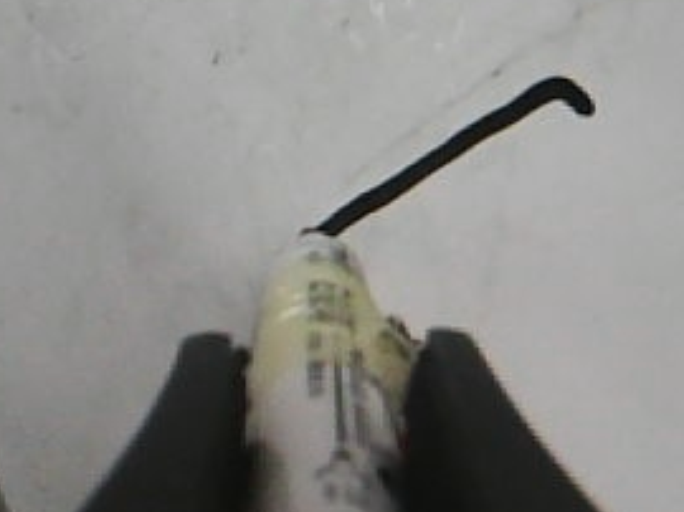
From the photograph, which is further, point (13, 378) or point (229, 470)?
point (13, 378)

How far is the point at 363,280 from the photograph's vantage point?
208 mm

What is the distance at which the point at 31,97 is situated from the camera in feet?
0.797

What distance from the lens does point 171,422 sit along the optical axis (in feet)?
0.318

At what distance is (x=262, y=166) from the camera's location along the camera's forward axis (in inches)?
8.70

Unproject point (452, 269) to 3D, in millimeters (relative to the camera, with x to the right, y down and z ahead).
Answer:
(18, 2, 205)

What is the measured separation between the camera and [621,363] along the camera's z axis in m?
0.192

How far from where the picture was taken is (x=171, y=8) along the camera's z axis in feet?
0.763

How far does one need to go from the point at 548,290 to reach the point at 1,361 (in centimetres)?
10.5

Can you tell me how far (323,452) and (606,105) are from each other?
0.363 ft

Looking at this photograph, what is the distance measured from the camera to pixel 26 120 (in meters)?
0.242

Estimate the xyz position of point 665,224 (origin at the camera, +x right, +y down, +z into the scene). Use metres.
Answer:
(0.050, -0.005, 0.191)

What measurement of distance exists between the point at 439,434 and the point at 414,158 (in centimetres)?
11.8

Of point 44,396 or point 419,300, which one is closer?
point 419,300

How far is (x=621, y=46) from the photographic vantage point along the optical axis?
0.197 meters

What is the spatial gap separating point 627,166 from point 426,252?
36 millimetres

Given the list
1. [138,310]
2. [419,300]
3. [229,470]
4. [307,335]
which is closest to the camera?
[229,470]

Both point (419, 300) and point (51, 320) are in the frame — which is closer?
point (419, 300)

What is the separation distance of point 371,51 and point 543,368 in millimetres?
62

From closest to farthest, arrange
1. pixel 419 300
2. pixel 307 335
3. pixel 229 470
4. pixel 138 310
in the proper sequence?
1. pixel 229 470
2. pixel 307 335
3. pixel 419 300
4. pixel 138 310

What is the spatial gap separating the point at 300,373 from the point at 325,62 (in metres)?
0.111

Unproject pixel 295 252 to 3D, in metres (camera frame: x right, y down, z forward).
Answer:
(-0.008, -0.001, 0.211)

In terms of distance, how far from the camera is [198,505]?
86 millimetres
